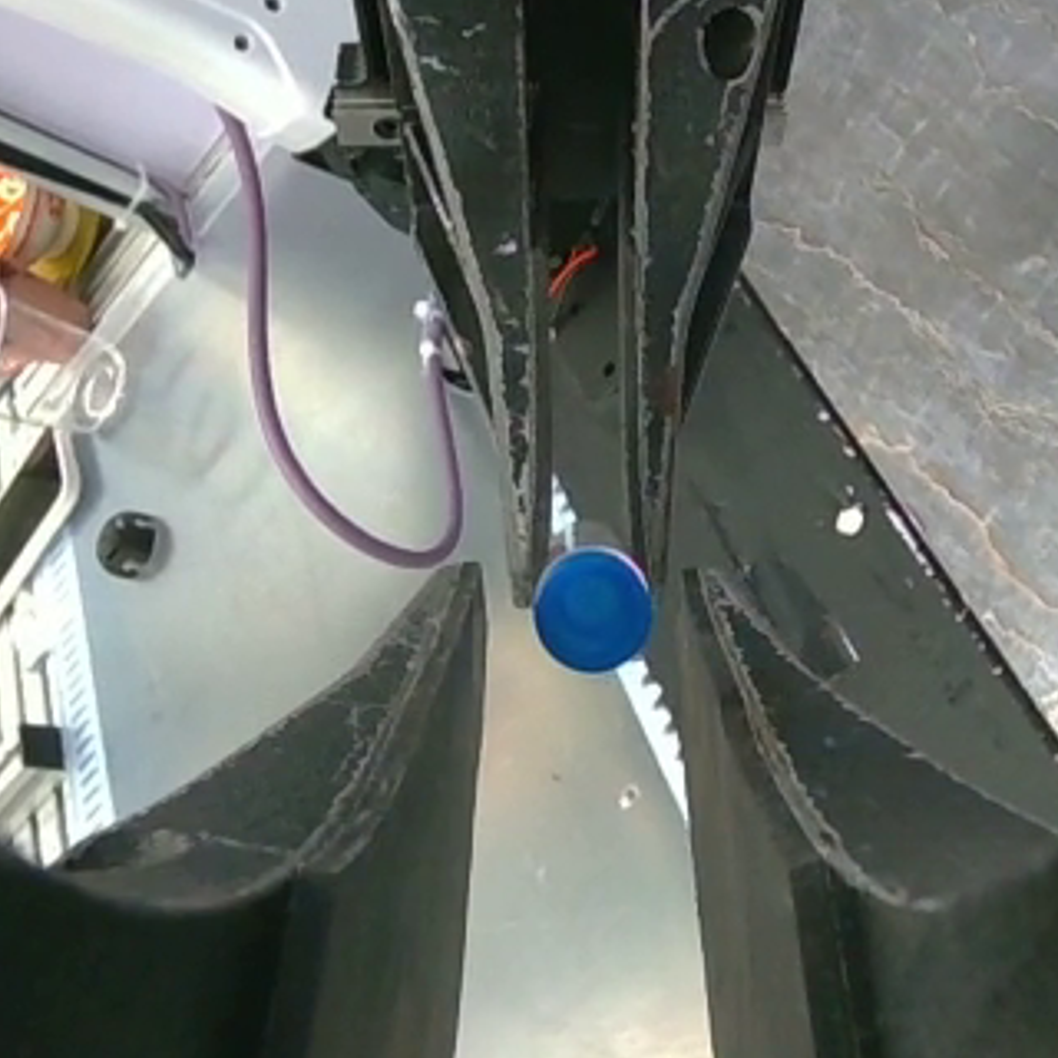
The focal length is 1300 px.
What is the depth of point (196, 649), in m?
0.711
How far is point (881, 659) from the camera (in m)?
0.432
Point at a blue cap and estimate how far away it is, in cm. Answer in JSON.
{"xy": [593, 610], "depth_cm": 14.5}
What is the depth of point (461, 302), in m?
0.216
